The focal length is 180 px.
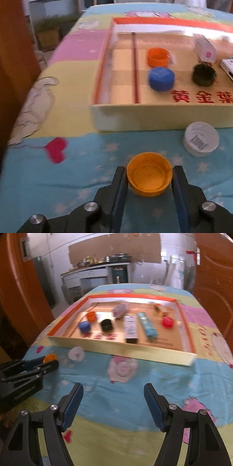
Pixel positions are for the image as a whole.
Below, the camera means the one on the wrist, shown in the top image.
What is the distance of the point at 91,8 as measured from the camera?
1.648ft

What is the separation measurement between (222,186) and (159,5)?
552 millimetres

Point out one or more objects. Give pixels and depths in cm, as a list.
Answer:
- orange cap (149,178): 11.8 cm

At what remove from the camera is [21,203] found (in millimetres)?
121

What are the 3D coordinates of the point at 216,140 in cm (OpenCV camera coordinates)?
(8.3, 2.0, 13.7)

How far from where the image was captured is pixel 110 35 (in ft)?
0.874

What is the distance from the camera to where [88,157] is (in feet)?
0.480

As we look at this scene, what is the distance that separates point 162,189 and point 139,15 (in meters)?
0.423

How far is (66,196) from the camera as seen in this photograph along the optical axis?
0.124 meters

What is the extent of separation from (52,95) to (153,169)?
140mm

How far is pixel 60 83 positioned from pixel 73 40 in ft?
0.439

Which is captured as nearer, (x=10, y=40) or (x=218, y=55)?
(x=10, y=40)

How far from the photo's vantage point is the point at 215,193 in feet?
0.380

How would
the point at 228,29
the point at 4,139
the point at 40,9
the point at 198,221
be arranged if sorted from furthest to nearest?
the point at 40,9
the point at 228,29
the point at 4,139
the point at 198,221

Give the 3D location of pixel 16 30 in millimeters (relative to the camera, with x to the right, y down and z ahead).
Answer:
(-124, -101, 178)

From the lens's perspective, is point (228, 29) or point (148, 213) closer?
point (148, 213)

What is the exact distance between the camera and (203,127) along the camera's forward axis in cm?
14.4

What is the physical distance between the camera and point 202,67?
7.77 inches
